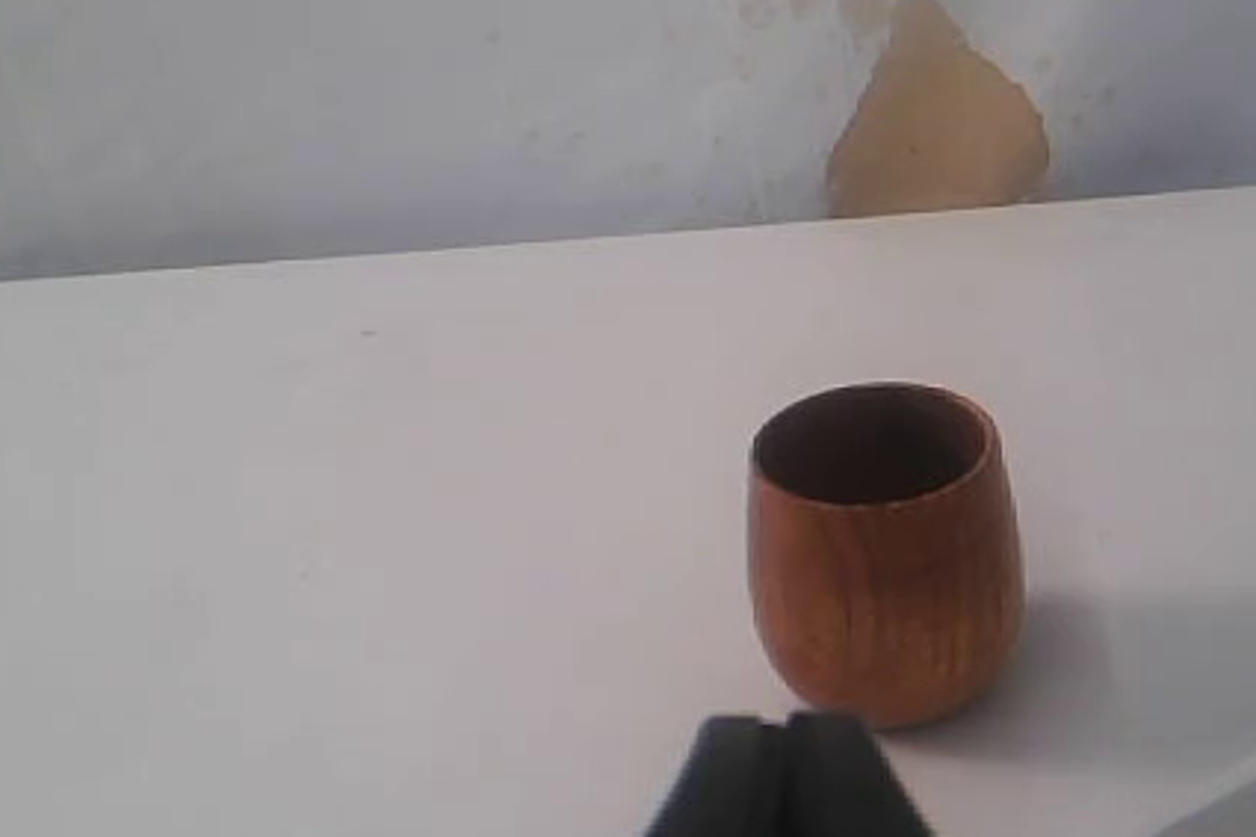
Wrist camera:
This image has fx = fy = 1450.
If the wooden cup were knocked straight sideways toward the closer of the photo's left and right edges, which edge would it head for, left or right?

right

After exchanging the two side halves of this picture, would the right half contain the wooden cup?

no

